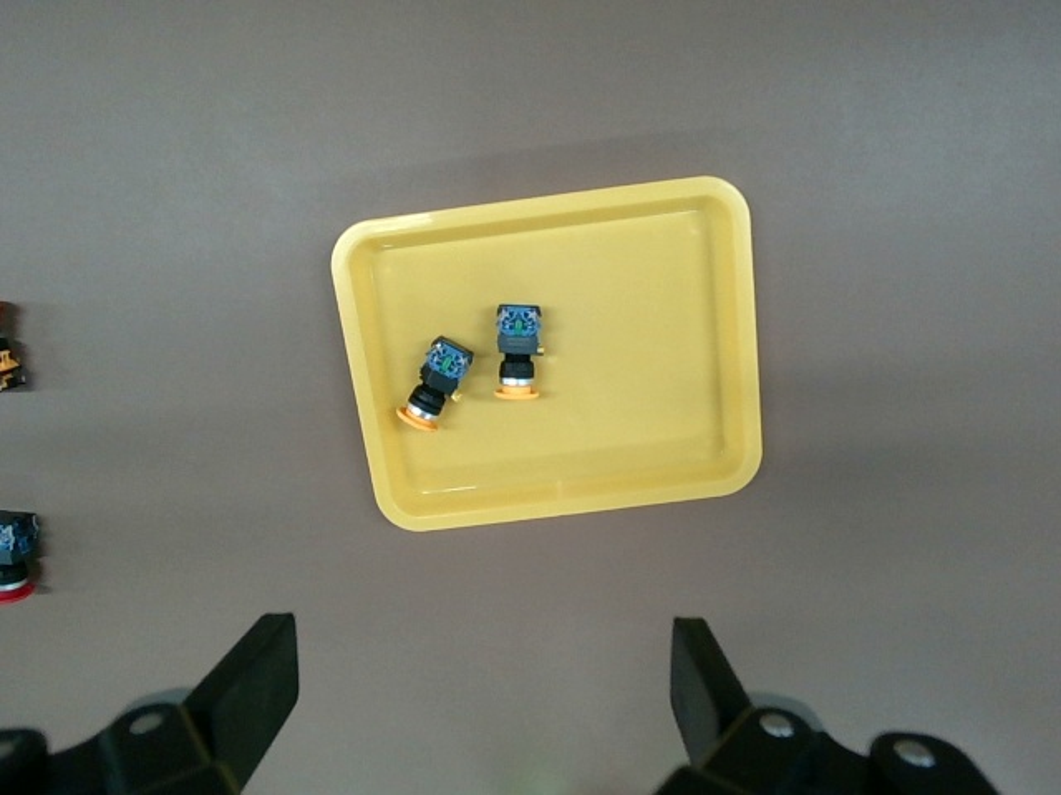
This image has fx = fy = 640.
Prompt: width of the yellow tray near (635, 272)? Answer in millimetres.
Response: Looks like 333 mm.

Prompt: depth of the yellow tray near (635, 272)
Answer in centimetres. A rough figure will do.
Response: Approximately 54 cm.

